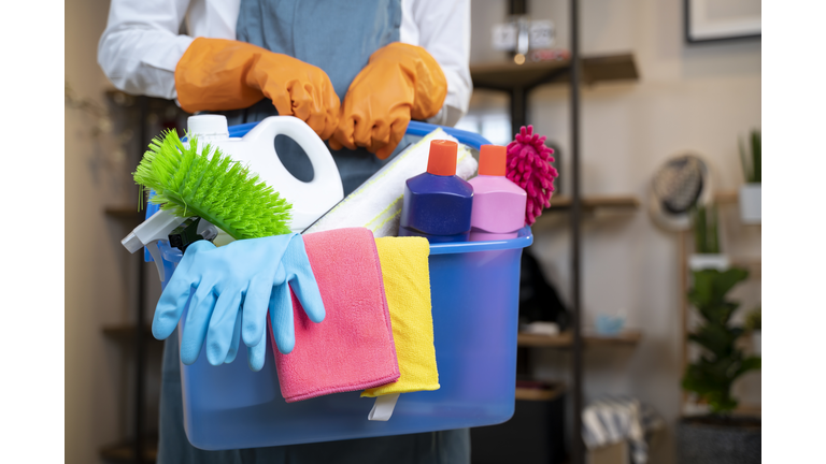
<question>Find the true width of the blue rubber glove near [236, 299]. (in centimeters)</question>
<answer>14.6</answer>
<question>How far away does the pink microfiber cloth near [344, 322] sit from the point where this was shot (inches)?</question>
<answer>31.8</answer>
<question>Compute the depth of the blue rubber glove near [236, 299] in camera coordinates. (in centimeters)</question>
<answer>73.8</answer>
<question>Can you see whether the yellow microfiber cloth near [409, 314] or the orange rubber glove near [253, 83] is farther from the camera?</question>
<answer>orange rubber glove</answer>
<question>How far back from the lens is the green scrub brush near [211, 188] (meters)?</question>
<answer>0.799</answer>
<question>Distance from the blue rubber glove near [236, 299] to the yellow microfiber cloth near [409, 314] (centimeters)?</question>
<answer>18.2</answer>
